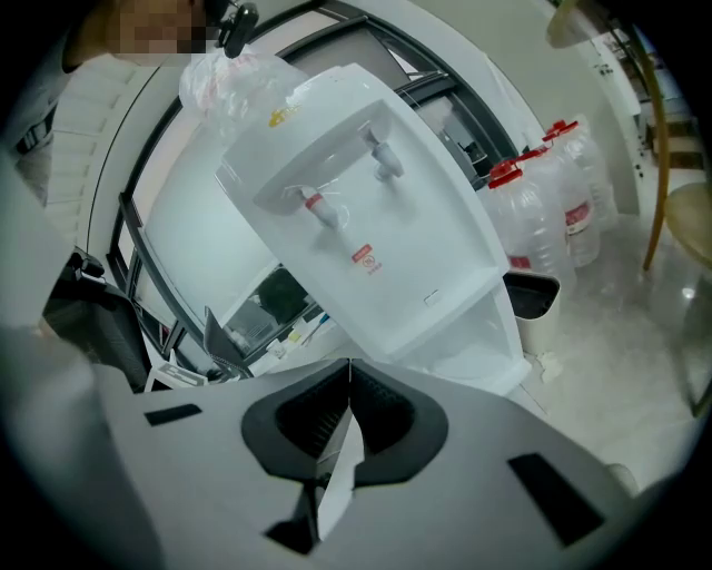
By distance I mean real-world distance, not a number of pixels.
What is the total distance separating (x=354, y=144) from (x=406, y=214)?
130 millimetres

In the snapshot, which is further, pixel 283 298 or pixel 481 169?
pixel 283 298

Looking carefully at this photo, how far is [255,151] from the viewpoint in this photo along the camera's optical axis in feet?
0.610

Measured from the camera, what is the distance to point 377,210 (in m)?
0.245

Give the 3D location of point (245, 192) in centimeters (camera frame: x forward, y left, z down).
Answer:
(20.3, 15.6, -12.7)

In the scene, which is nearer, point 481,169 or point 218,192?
point 481,169

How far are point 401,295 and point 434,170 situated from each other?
0.672ft

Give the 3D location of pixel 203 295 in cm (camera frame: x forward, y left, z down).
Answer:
(103.6, 115.4, 11.8)

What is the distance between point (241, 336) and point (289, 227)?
1.419m

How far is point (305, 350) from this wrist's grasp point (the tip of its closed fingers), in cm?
67.2

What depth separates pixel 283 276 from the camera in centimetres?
108.3

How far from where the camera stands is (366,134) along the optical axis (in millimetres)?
170

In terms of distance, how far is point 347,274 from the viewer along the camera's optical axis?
265 millimetres

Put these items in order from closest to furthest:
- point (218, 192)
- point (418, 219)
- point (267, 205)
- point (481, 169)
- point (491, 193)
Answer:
point (267, 205)
point (418, 219)
point (491, 193)
point (481, 169)
point (218, 192)

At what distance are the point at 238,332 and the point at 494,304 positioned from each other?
1.577 m

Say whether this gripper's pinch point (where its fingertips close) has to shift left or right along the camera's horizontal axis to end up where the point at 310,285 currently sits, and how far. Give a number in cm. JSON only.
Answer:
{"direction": "left", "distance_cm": 5.5}

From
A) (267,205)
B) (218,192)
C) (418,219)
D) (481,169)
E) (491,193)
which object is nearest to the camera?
(267,205)

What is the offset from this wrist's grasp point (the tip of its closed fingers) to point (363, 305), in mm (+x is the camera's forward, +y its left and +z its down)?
(168, -23, -11)

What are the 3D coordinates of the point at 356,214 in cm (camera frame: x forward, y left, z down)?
(24.6, -0.5, -10.0)

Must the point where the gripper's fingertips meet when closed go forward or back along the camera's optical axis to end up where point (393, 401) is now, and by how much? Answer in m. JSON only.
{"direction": "back", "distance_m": 0.043}

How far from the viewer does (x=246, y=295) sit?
3.393 feet

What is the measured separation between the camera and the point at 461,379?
0.412 meters

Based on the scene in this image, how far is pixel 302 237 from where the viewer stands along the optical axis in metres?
0.241

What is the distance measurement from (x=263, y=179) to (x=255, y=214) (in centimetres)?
5.0

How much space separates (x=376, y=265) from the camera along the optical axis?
0.868 ft

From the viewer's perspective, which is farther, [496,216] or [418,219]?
[496,216]

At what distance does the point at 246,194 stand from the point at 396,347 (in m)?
0.336
